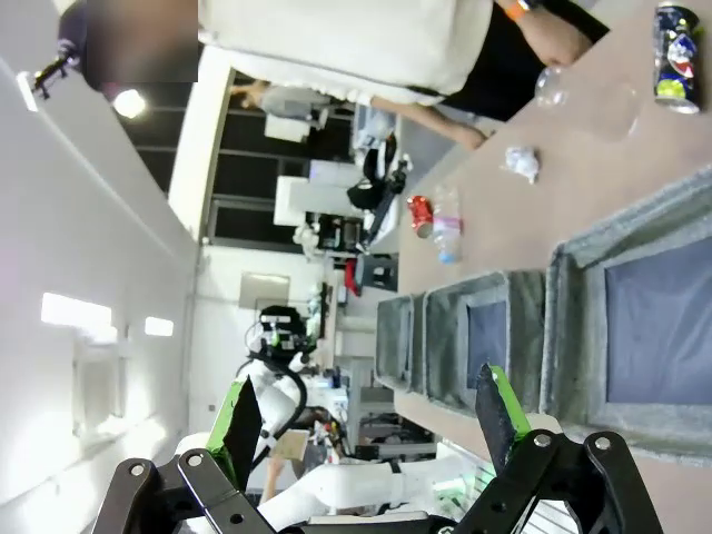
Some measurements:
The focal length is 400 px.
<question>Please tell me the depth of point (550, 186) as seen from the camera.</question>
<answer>I'd estimate 54.5 cm.</answer>
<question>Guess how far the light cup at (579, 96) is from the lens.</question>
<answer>The light cup at (579, 96) sits about 46.6 cm away.</answer>
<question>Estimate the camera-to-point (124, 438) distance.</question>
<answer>Somewhere near 301.4 cm.</answer>
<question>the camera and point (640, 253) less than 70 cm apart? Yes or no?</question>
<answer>yes</answer>
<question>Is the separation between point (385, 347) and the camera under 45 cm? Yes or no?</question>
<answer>no</answer>
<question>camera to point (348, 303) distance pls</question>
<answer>Depth: 586.2 cm.</answer>
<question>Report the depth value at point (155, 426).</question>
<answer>It's 385.6 cm away.</answer>
